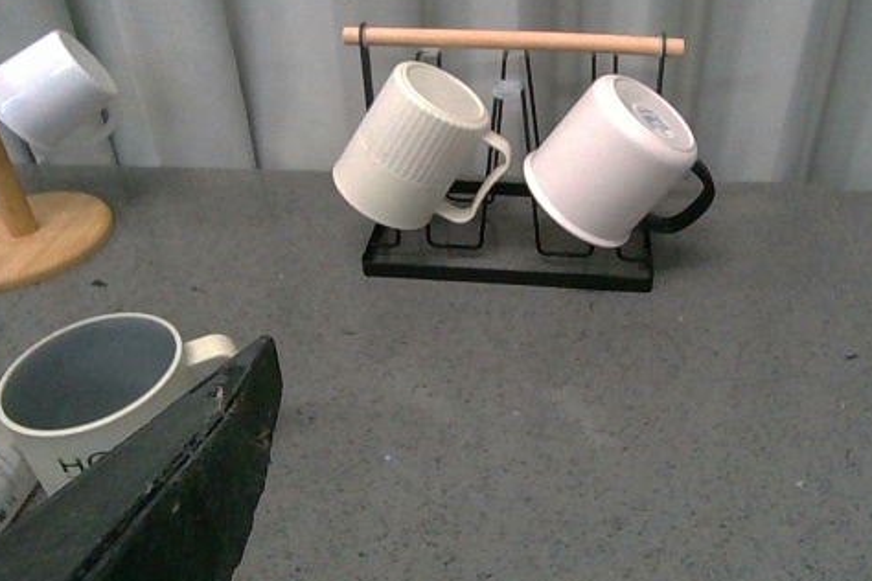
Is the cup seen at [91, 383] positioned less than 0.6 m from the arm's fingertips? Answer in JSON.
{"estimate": true}

